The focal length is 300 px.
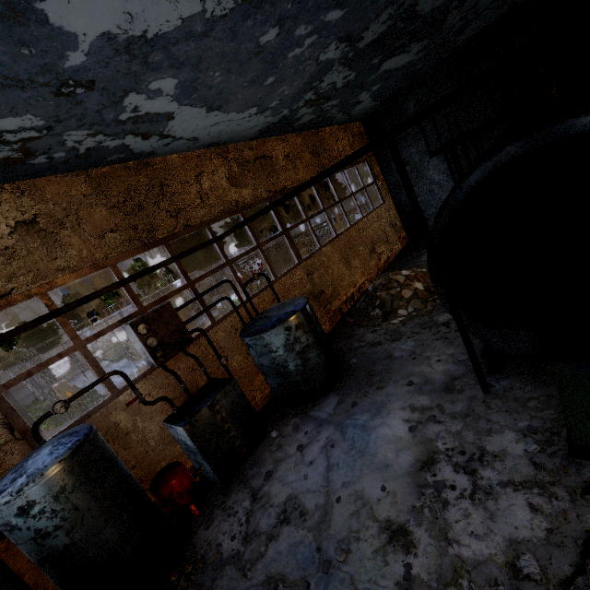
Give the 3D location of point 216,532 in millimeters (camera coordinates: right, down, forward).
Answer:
(-1365, 4111, 5109)

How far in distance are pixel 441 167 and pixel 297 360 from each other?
12.8 m

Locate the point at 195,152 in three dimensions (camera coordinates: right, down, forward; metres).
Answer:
(-2.71, -3.89, 8.06)

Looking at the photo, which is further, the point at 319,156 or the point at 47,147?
the point at 319,156

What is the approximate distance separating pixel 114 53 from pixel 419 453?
7.04 m

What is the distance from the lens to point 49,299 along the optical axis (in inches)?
212

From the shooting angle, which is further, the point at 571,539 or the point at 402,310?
the point at 402,310

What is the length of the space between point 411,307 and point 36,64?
9226 mm

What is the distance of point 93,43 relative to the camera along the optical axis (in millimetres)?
3445

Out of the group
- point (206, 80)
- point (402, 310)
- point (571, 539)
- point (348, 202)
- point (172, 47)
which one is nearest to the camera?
point (571, 539)

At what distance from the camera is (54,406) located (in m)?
4.75

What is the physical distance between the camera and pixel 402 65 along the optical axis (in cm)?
1000

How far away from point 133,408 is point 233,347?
2.64m

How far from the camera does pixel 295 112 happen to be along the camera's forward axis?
918 cm

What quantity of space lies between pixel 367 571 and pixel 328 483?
1.41m

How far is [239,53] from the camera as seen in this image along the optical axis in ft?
16.3

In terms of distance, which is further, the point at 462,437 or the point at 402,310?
the point at 402,310

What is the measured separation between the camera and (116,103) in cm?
464

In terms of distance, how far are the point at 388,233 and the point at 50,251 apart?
1385 centimetres

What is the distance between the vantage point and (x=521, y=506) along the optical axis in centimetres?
344

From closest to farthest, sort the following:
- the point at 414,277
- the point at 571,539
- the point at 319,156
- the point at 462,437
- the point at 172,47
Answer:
1. the point at 571,539
2. the point at 172,47
3. the point at 462,437
4. the point at 414,277
5. the point at 319,156

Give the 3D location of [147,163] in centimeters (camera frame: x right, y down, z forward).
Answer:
(-354, -314, 705)

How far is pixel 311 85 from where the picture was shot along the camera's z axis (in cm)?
774
